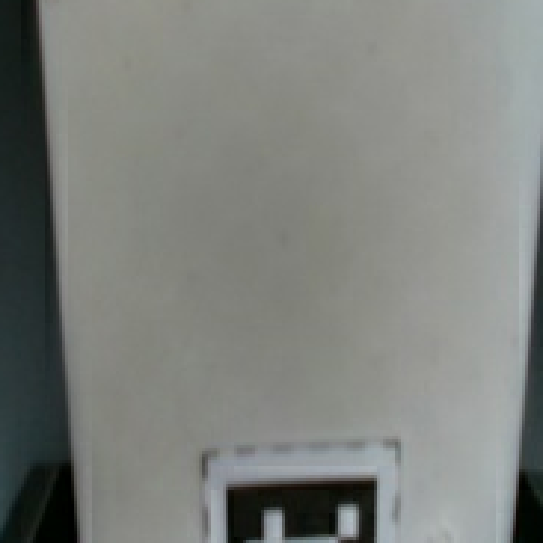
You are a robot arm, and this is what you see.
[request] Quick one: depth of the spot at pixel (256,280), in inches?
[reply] approx. 2.2 in
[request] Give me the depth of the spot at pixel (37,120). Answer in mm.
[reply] approx. 82 mm
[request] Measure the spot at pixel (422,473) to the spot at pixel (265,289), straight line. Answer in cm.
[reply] approx. 2.5 cm
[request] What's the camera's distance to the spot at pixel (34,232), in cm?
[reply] approx. 8.5 cm
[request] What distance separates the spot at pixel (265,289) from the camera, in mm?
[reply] approx. 56 mm
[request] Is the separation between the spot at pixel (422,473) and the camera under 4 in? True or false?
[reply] true
